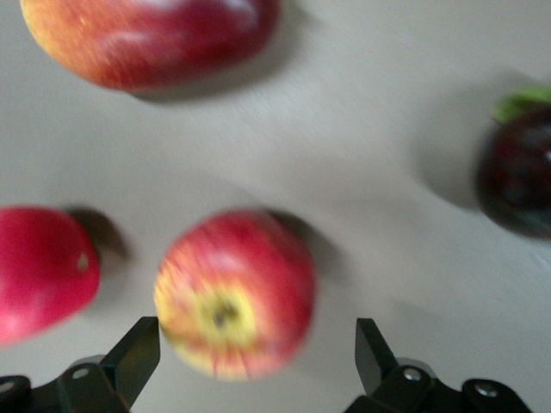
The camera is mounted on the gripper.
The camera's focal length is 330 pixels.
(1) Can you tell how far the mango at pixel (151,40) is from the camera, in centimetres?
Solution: 12.9cm
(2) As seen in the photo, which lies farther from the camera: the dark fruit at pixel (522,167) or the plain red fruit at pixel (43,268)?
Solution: the plain red fruit
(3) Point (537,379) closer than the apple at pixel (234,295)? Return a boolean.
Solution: false
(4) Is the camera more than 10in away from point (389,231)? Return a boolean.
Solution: false
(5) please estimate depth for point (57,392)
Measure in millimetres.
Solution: 99mm
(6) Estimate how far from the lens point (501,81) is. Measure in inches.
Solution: 6.1in
